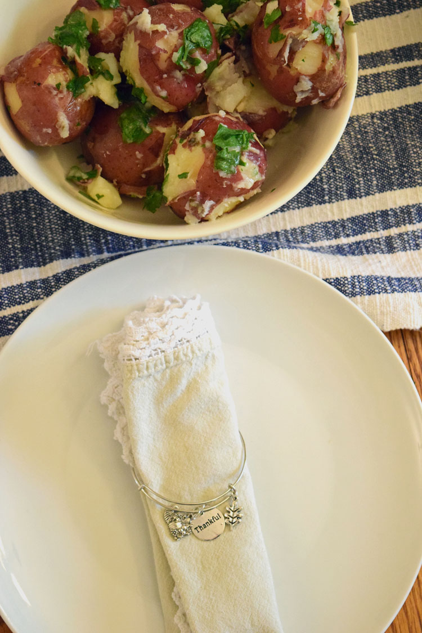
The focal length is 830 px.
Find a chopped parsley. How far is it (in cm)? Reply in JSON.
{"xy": [194, 43], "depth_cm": 42.1}
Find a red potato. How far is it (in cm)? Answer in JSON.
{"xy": [208, 177], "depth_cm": 43.2}
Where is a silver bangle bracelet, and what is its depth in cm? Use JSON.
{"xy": [198, 510], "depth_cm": 49.3}
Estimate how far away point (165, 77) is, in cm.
42.4
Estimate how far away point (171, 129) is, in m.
0.444
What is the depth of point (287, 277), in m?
0.532
